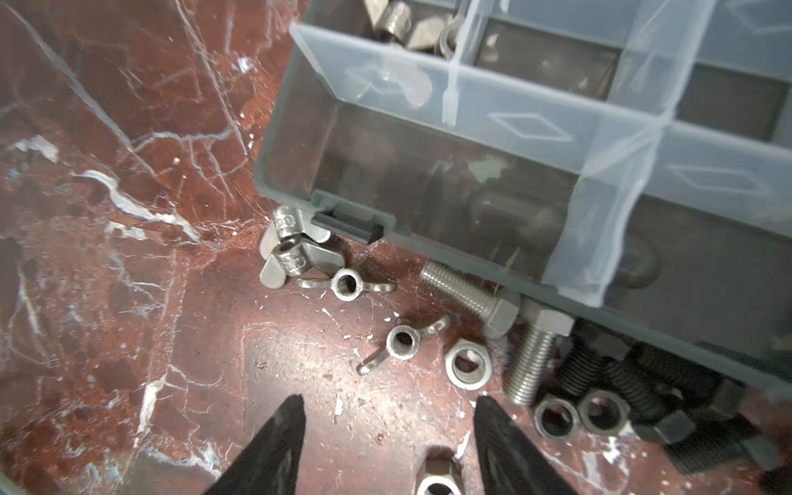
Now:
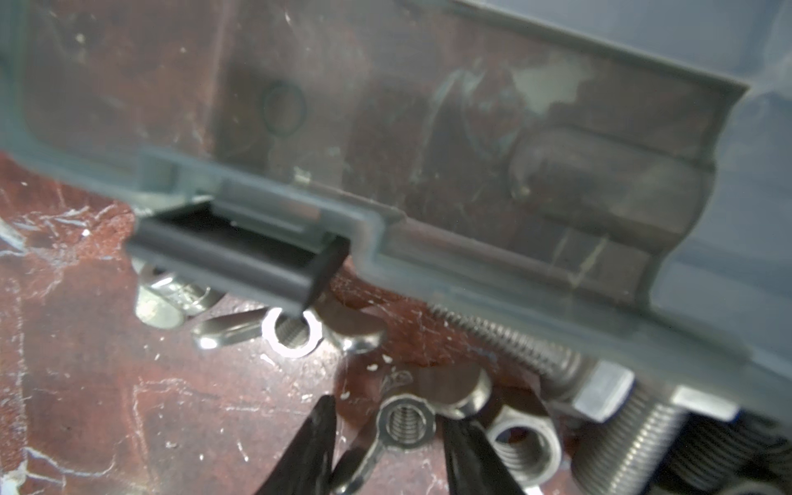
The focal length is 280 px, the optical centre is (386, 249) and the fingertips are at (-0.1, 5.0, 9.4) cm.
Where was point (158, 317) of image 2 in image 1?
[270, 279]
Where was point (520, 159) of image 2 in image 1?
[473, 205]
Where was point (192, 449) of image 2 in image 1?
[272, 368]
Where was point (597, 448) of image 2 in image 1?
[514, 367]
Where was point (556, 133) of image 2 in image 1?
[491, 193]
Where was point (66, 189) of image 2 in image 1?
[228, 209]
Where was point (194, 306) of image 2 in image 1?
[295, 271]
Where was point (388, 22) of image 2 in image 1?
[406, 136]
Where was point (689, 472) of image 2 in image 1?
[566, 383]
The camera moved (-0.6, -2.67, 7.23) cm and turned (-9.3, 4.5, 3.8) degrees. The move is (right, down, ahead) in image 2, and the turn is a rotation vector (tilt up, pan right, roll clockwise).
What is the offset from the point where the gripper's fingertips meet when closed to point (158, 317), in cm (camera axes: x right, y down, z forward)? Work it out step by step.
In image 1: (270, 279)
Lens distortion: small
Without the rotation = (270, 279) rotated by (9.3, -4.5, -3.8) degrees = (245, 242)
Parallax in x = 245 - 158 = 87 px
Pixels from centre = 245 - 386 = -141 px
Depth = (focal length * move right - pixels from centre * move ahead) / parallax = (280 * (-0.6) - (-141) * 7.23) / 87 = (-168 - (-1019.43)) / 87 = 851.43 / 87 = 9.8 cm
Right of the camera ≈ -8.0 cm
Down from the camera ≈ 2.2 cm
From the fingertips = (right, down, depth) - fingertips = (-8.0, 2.2, 9.8) - (-0.1, 5.0, 9.4) = (-7.9, -2.8, 0.4) cm
Is that point where the fingertips would close? no
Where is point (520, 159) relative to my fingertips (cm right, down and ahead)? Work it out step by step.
In image 1: (473, 205)
Lens distortion: small
Without the rotation = (473, 205) rotated by (9.3, -4.5, -3.8) degrees = (448, 153)
Parallax in x = 448 - 520 = -72 px
Pixels from centre = 448 - 386 = 62 px
Depth = (focal length * move right - pixels from centre * move ahead) / parallax = (280 * (-0.6) - 62 * 7.23) / (-72) = (-168 - 448.26) / (-72) = -616.26 / (-72) = 8.6 cm
Right of the camera ≈ 4.1 cm
Down from the camera ≈ -2.6 cm
From the fingertips = (right, down, depth) - fingertips = (4.1, -2.6, 8.6) - (-0.1, 5.0, 9.4) = (4.2, -7.6, -0.8) cm
Is that point where the fingertips would close? no
